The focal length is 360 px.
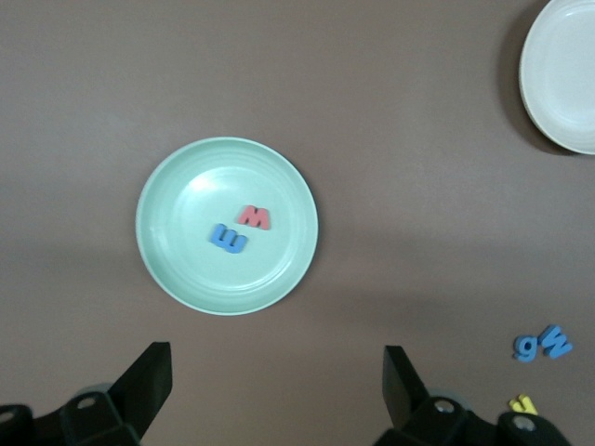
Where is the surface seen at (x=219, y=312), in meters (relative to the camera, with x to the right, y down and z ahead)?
(-0.091, 0.097, 0.409)

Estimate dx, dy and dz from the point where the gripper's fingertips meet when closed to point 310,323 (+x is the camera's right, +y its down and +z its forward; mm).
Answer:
(23, 58, 281)

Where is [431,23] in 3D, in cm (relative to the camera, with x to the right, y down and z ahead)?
(15.4, -23.9, 42.0)

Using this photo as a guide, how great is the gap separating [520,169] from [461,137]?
0.283 ft

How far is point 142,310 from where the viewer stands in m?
0.431

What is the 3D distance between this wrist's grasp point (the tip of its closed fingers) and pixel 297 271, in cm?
25.0

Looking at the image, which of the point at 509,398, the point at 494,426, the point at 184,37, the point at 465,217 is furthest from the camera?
the point at 509,398

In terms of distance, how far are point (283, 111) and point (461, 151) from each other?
22.1cm

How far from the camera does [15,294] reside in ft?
1.375

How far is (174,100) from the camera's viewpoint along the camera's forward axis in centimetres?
40.9

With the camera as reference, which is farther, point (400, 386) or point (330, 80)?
point (330, 80)

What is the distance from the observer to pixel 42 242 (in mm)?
415

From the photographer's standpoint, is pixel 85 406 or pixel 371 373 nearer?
pixel 85 406

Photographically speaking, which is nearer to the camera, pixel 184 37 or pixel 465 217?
pixel 184 37

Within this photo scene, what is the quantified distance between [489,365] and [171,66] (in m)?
0.540

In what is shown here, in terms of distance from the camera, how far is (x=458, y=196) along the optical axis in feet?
1.450

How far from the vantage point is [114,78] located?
15.85 inches

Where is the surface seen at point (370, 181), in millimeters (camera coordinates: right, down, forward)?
(84, -54, 433)

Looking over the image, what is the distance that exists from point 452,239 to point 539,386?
23.8cm

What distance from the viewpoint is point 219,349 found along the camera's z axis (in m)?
0.442

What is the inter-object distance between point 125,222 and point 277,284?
191 mm

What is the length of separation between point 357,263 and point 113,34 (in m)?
0.382

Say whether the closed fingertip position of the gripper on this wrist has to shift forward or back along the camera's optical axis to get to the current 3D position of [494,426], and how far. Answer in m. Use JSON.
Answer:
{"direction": "back", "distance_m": 0.062}

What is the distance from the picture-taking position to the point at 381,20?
0.415m

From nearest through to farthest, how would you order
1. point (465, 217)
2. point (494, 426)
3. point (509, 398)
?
point (494, 426) → point (465, 217) → point (509, 398)

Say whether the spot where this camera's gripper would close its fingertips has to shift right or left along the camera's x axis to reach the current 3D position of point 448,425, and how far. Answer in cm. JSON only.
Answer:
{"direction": "right", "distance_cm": 5.0}

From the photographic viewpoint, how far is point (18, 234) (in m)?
0.413
